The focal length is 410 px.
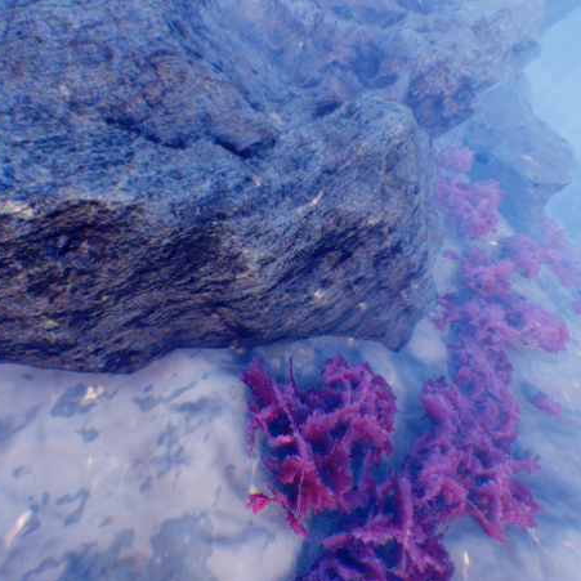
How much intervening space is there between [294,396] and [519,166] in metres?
11.6

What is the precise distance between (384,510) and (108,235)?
442cm

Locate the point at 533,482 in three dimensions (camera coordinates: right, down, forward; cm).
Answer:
(388, 301, 690)

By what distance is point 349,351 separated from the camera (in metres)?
6.47

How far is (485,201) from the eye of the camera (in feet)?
32.9

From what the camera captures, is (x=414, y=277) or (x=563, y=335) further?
(x=563, y=335)

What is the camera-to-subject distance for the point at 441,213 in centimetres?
1046

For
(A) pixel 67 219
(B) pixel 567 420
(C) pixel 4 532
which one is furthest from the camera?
(B) pixel 567 420

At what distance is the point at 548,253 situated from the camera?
1210cm

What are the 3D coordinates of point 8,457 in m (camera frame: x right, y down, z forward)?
(-2.86, 1.67, 4.42)

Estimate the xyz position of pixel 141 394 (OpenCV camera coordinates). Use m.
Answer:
(-1.68, 1.15, 4.82)

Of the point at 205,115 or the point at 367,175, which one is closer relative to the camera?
the point at 205,115

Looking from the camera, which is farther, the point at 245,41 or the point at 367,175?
the point at 245,41

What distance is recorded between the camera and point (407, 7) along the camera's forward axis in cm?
1005

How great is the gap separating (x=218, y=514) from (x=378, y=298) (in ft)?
11.7

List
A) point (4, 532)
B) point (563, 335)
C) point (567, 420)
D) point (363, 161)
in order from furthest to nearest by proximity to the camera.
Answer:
point (563, 335), point (567, 420), point (363, 161), point (4, 532)

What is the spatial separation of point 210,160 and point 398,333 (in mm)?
4828

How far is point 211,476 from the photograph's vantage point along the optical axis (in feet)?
14.6

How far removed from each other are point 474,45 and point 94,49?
26.8 ft

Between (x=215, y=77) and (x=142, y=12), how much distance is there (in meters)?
1.07

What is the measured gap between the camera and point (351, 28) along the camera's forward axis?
889 centimetres

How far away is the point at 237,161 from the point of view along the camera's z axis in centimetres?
408

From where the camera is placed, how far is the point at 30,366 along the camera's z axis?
16.1 ft
